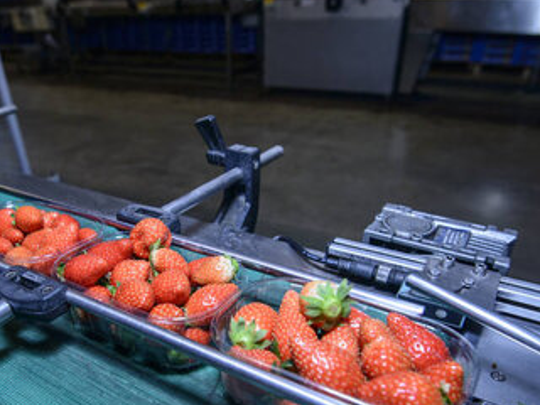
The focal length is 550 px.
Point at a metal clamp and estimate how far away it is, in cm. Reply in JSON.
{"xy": [31, 294], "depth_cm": 43.0}
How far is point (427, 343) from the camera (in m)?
0.393
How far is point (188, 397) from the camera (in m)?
0.438
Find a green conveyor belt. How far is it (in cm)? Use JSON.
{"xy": [83, 390], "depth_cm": 45.0}
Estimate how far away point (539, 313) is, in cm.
45.6
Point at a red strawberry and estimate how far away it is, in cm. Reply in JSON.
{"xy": [405, 394], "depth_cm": 33.9}
